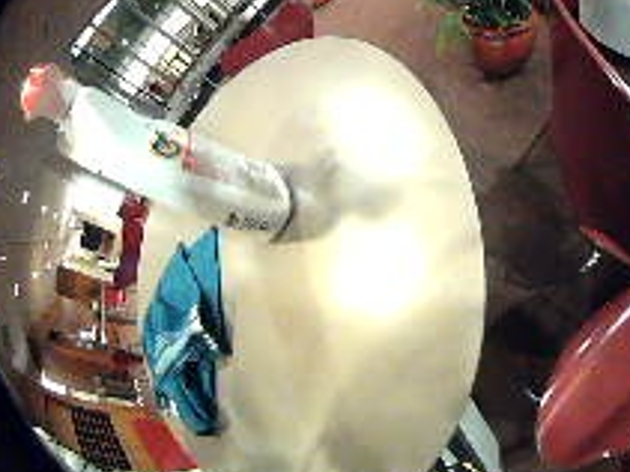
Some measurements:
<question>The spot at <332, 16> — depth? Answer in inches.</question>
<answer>Roughly 82.6 inches from the viewpoint.</answer>
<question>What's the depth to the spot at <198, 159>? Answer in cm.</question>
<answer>I'd estimate 17.3 centimetres.</answer>
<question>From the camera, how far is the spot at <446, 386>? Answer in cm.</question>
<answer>12.0 centimetres.</answer>
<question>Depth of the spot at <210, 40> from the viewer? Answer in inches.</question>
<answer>I'd say 140.3 inches.</answer>
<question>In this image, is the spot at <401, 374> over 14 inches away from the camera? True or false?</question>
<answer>false</answer>
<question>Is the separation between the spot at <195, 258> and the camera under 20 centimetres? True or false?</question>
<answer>false</answer>
